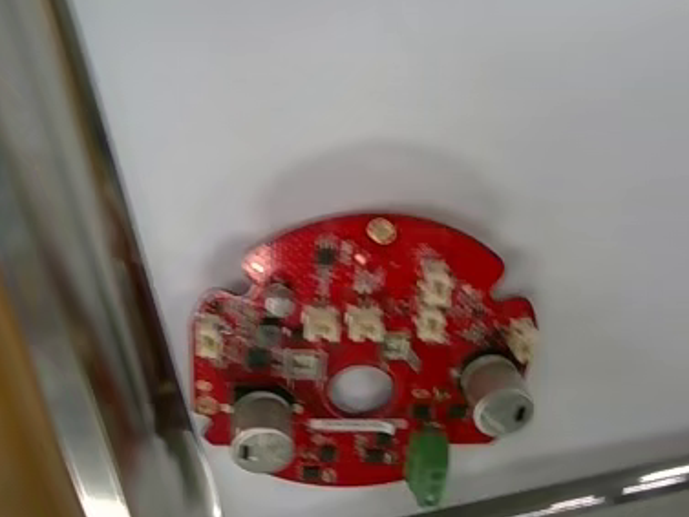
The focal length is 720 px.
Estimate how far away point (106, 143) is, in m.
0.172
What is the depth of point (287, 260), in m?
0.173
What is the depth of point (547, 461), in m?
0.219
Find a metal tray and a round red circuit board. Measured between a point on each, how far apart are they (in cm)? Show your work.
Metal tray: at (94, 508), depth ≈ 17.7 cm
Round red circuit board: at (331, 335), depth ≈ 18.2 cm
Offset in the image plane ≈ 7.2 cm
Depth offset = 18.2 − 17.7 = 0.5 cm
Straight-line distance = √(offset in the image plane² + depth offset²) = √(7.2² + 0.5²) = 7.2 cm
